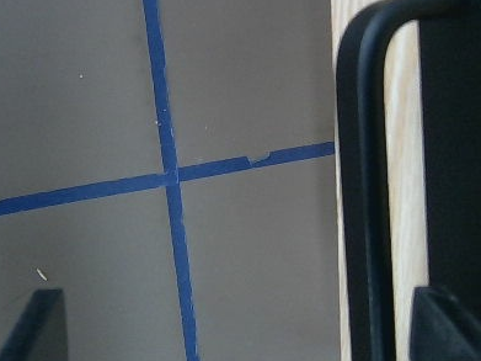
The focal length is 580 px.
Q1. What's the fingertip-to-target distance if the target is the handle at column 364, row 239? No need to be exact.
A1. 4 cm.

